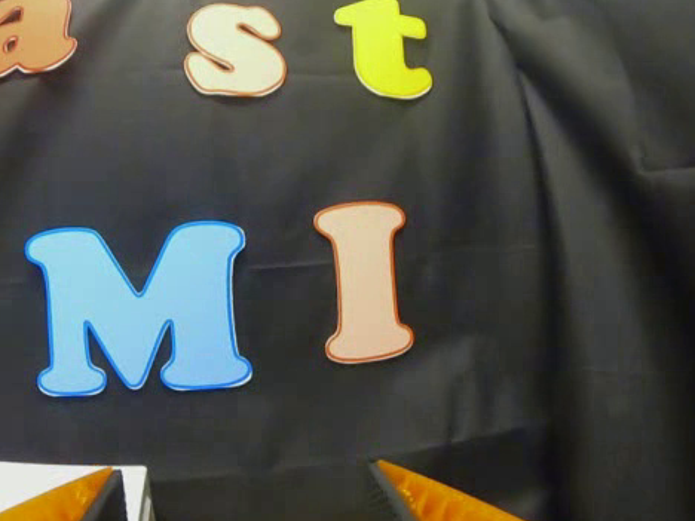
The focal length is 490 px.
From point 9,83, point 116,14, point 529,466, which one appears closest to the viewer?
point 9,83

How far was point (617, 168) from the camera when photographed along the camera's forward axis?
0.712 metres

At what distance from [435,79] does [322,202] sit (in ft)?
1.281

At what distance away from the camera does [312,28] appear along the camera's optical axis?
80.6 cm

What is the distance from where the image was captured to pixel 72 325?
0.610 metres

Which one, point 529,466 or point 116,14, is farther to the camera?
point 529,466

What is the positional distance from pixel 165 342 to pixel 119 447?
20.9 centimetres

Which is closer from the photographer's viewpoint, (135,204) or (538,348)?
(135,204)

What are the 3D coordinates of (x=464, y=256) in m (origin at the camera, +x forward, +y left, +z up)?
(0.840, -0.212, 0.010)

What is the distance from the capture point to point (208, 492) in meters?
0.658

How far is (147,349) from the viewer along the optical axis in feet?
2.128

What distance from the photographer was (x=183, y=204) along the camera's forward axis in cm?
68.9

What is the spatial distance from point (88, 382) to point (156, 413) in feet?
0.391

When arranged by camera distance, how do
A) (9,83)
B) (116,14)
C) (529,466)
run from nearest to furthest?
1. (9,83)
2. (116,14)
3. (529,466)

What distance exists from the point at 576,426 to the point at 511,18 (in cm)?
92.5

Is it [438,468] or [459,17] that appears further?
[459,17]

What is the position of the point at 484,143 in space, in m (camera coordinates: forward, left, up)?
(0.869, -0.274, 0.253)

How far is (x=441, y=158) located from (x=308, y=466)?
2.139 ft

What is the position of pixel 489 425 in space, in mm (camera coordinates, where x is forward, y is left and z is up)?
(815, -280, -339)

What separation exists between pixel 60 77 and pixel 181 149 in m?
0.265

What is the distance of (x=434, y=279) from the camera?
820 millimetres

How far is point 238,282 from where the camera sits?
27.85 inches

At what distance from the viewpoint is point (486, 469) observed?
813 mm
